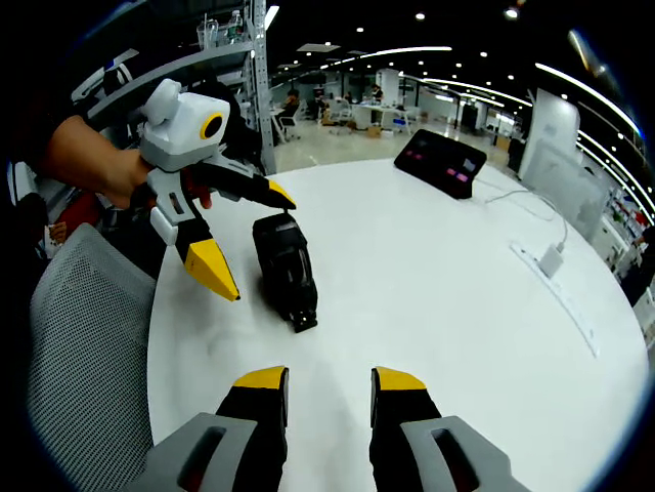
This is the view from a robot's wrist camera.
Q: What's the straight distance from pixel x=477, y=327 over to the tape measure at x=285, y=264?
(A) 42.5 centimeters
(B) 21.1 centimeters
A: B
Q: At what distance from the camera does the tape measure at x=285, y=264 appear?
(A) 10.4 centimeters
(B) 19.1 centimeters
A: B
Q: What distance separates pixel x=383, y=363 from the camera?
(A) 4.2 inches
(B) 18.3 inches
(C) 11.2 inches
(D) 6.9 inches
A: D
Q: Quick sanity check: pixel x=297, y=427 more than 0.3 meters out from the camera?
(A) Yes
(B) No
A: B
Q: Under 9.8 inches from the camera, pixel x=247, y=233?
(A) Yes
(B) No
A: B
